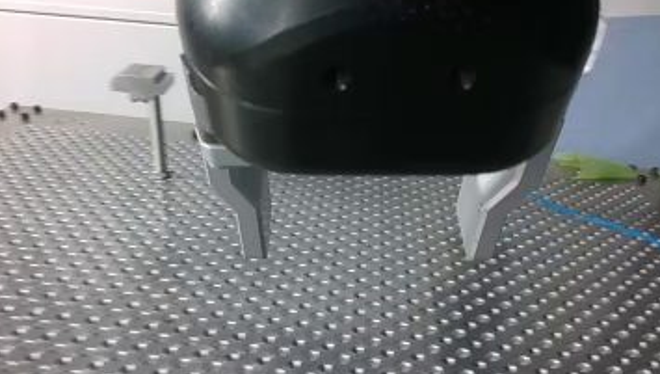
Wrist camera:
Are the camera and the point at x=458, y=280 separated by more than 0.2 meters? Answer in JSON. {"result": true}
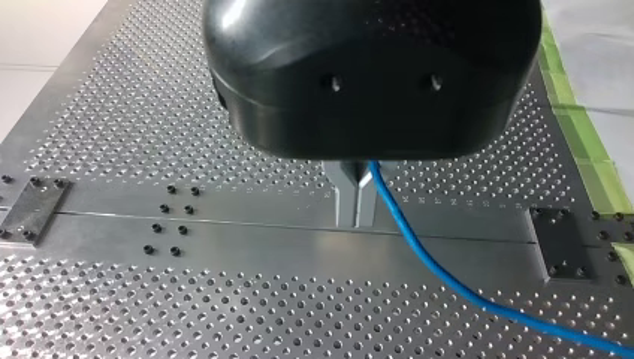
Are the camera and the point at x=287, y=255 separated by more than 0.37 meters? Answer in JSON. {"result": true}
